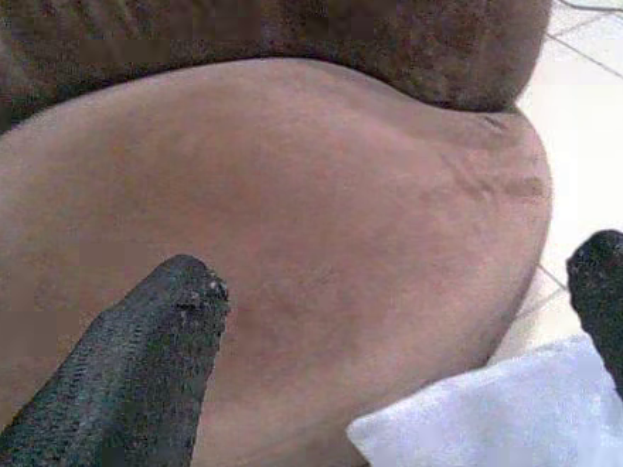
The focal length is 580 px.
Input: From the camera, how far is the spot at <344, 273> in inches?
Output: 19.6
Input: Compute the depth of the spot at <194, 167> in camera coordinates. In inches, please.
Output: 23.4
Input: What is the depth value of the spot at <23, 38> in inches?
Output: 27.0
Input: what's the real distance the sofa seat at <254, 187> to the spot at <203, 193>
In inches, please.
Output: 1.9
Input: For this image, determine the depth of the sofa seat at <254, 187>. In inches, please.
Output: 22.2
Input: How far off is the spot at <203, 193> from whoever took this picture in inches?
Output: 22.2
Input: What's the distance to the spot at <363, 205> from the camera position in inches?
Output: 21.4
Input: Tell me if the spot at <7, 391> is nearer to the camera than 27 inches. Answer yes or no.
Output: Yes
